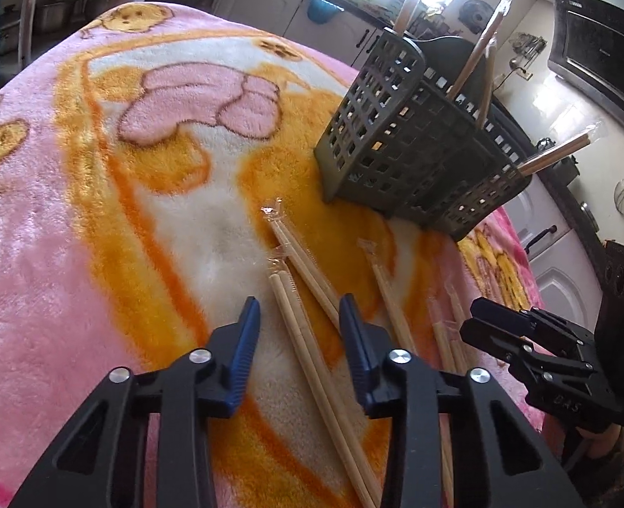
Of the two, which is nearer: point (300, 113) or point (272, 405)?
point (272, 405)

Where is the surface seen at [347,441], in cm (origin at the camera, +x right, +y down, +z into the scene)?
(1.8, 8.9, 10.8)

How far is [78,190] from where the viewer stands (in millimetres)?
102

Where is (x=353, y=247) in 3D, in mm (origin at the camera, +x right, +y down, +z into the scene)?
(27, -4, 179)

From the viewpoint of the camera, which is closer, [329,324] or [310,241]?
[329,324]

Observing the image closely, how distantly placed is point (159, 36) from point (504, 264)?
1.880 feet

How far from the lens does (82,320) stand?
0.08 m

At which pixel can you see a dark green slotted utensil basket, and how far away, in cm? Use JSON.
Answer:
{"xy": [411, 153], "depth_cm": 16.5}

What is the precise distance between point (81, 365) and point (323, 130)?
264 millimetres

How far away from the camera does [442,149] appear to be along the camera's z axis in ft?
0.53

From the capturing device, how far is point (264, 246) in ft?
0.48

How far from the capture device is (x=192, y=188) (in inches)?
5.52

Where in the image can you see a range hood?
(597, 60)

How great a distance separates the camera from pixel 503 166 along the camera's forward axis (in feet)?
0.59

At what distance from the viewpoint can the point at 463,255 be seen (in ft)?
0.86

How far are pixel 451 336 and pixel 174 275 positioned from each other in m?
0.19

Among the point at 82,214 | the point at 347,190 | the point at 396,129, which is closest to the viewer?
the point at 82,214

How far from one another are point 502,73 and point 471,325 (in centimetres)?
209.7

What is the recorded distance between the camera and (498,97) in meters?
1.30
